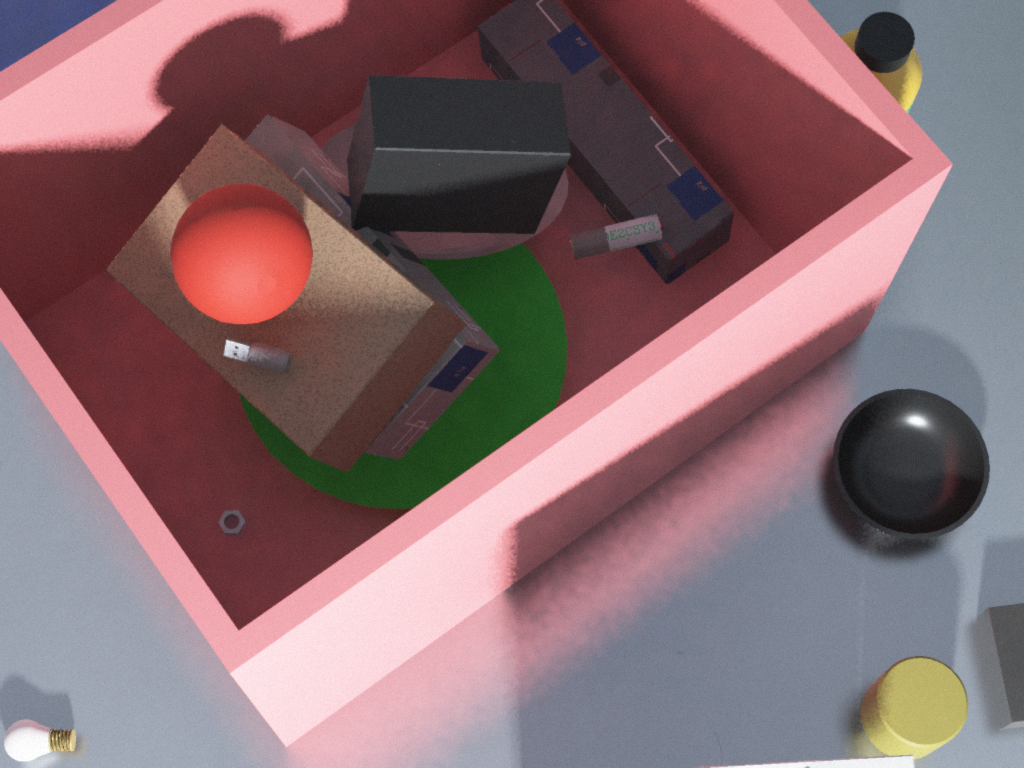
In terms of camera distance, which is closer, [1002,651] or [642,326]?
[1002,651]

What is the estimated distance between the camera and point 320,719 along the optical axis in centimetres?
99.7

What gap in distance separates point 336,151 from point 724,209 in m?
0.223

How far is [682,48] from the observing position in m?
1.027

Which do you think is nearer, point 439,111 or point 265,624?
point 265,624

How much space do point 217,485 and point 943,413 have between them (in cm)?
40.5

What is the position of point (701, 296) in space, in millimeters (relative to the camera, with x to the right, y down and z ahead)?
(109, -50, 1081)

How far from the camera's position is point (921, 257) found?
109.3cm

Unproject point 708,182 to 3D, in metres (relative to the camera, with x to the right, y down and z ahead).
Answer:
(0.110, -0.113, 1.056)

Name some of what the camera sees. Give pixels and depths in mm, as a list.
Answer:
- battery [616, 236]: 1036 mm
- box [611, 134]: 1067 mm

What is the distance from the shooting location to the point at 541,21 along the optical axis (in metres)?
1.089

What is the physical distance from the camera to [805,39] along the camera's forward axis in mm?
893

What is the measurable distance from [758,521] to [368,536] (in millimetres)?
216

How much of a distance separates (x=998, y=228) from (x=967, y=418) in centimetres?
13.2

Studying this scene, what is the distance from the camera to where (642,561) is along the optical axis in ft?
3.390

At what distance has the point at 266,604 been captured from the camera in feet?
3.351

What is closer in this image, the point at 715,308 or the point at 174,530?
the point at 715,308

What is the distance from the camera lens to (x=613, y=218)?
1094 millimetres
